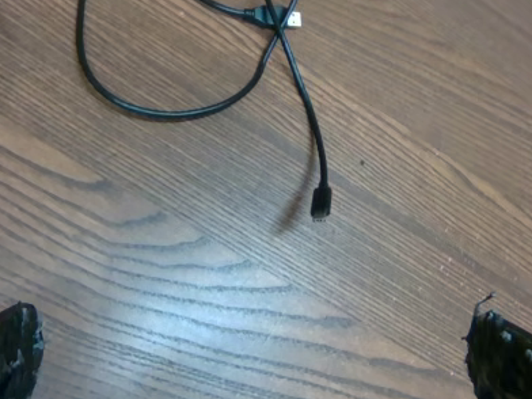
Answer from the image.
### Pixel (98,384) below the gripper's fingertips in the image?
Yes.

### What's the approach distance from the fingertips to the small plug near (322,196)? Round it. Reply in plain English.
To be level with the small plug near (322,196), the gripper must still advance 18 cm.

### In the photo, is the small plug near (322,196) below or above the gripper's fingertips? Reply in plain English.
In the photo, the small plug near (322,196) is above the gripper's fingertips.

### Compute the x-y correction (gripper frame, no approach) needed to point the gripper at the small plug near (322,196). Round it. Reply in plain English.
The in-plane displacement from the gripper axis to the small plug near (322,196) amounts to 4 cm to the right and 6 cm down.

